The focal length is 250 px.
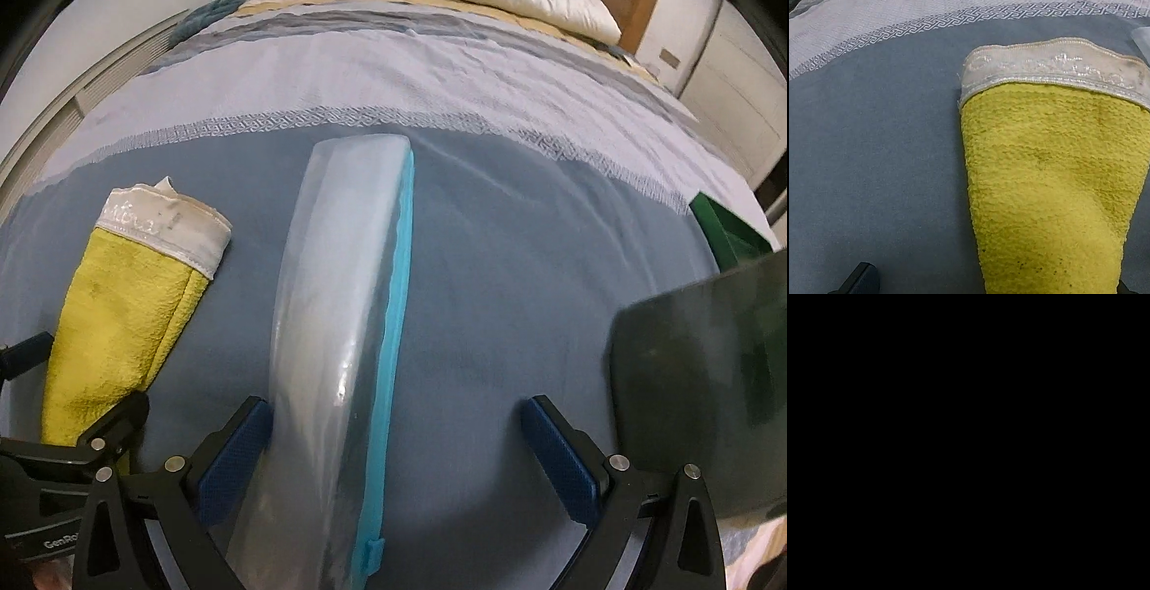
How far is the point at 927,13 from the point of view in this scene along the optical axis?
25.4cm

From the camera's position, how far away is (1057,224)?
0.08m

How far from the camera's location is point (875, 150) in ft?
0.53

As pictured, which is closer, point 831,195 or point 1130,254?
point 1130,254

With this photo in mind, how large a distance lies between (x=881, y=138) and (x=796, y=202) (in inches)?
3.30

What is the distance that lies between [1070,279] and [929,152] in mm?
107

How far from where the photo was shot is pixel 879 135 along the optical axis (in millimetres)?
166

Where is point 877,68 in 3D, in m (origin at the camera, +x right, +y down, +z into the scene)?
(-0.082, -0.074, 0.211)

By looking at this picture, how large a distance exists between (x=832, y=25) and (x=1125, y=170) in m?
0.42

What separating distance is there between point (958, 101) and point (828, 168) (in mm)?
105

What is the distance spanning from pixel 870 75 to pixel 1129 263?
23.4 centimetres

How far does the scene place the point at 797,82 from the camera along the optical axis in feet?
0.81

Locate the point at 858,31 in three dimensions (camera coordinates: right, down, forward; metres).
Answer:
(-0.139, -0.152, 0.273)

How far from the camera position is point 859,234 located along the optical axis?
0.13 meters

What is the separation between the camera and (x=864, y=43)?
248 millimetres

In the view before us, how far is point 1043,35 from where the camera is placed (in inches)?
7.74

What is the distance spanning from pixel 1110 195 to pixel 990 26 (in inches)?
7.28

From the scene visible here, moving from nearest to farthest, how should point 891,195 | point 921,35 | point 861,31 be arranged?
point 891,195 → point 921,35 → point 861,31

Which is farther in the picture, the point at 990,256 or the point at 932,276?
the point at 932,276

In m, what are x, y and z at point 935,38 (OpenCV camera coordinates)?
(-0.032, -0.102, 0.218)

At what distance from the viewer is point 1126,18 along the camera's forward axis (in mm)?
202

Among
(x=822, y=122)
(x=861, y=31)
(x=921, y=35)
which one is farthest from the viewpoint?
(x=861, y=31)
